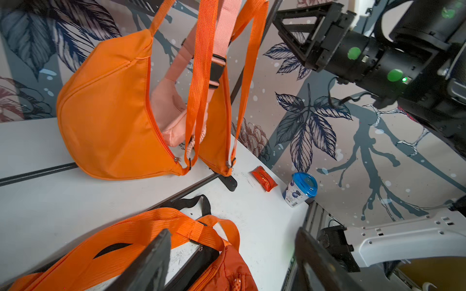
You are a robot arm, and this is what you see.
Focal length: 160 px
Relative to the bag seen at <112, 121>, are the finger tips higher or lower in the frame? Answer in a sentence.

The finger tips are lower in the frame.

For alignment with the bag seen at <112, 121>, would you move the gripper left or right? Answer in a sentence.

The side of the gripper that the bag seen at <112, 121> is on is the left.

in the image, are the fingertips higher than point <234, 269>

Yes.

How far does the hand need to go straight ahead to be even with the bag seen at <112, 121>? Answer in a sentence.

The along-axis distance from the fingertips to the bag seen at <112, 121> works out to 192 millimeters.

